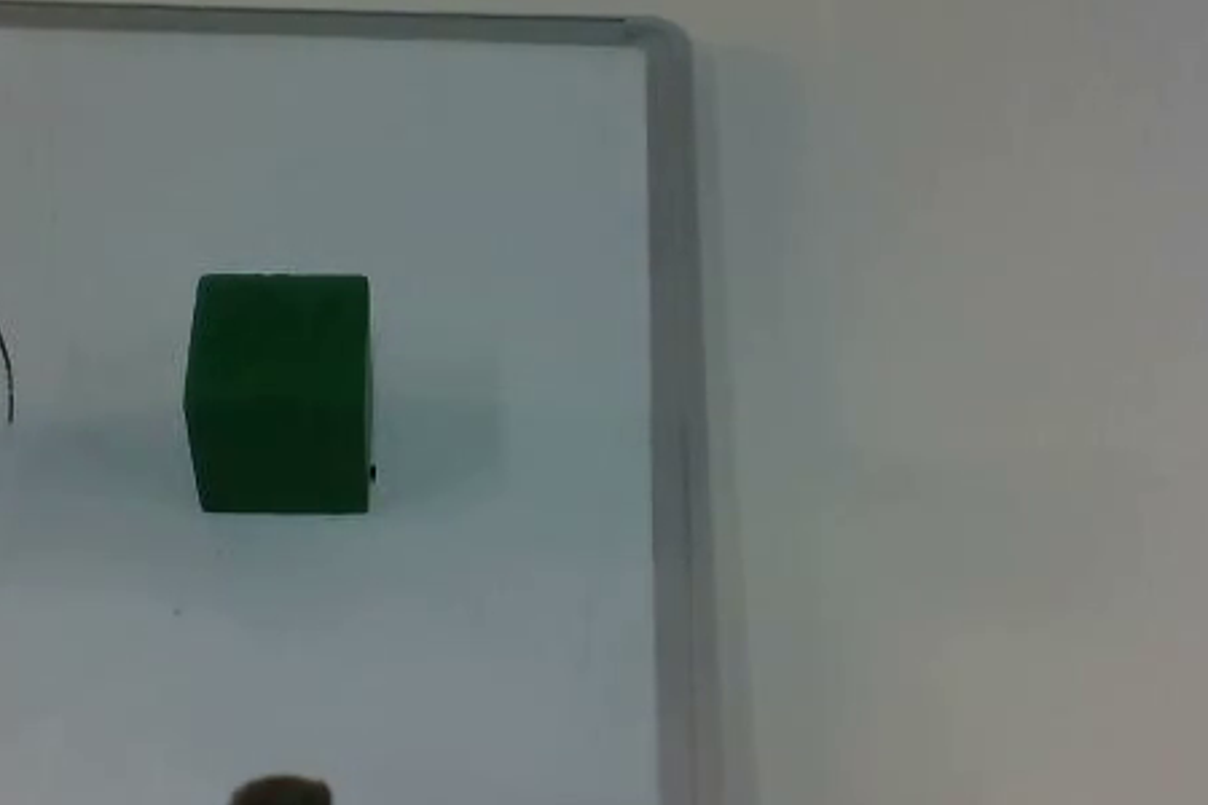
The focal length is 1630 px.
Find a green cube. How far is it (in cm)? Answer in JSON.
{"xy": [277, 377], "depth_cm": 43.7}
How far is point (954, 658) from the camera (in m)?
0.440
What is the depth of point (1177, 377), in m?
0.502
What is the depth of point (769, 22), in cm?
62.1
